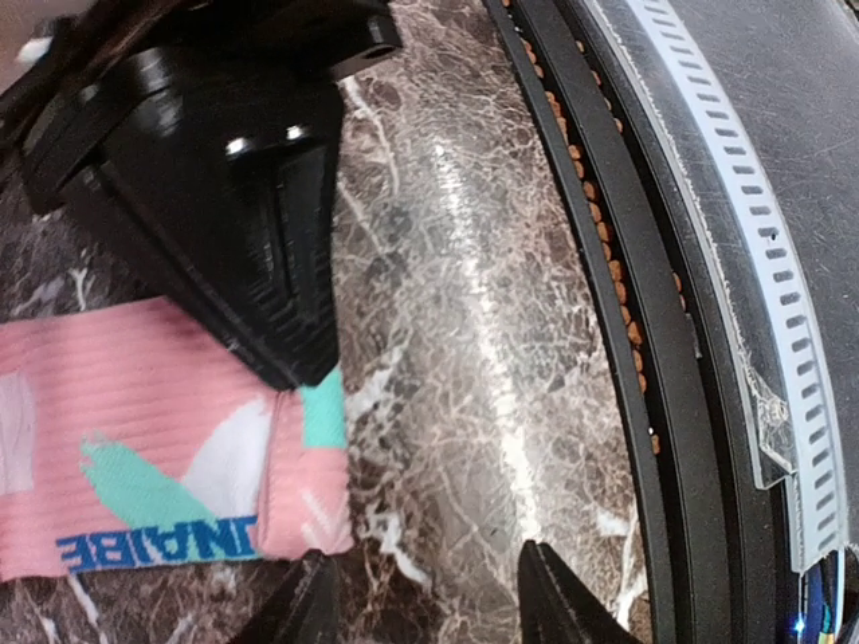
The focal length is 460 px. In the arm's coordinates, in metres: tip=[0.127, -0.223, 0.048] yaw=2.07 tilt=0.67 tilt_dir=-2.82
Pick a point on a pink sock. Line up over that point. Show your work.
Pink sock: pixel (144, 442)
Spot straight below the gripper: (411, 533)
Gap right in the picture ≈ -0.081 m
Gap up in the picture ≈ 0.026 m
Picture right, in the arm's axes = (cos(yaw), sin(yaw)) = (cos(2.07), sin(2.07)) = (-0.479, 0.878)
Picture up, in the arm's axes = (-sin(yaw), cos(yaw)) = (-0.878, -0.479)
Move = gap right · picture right + gap up · picture up = -0.081 · (-0.479, 0.878) + 0.026 · (-0.878, -0.479) = (0.016, -0.084) m
New position = tip + move = (0.127, -0.223) + (0.016, -0.084) = (0.143, -0.307) m
Distance to move = √(0.016² + (-0.084)²) = 0.086 m
Lined up before the move (within 0.02 m)? 0.086 ≥ 0.02, so no
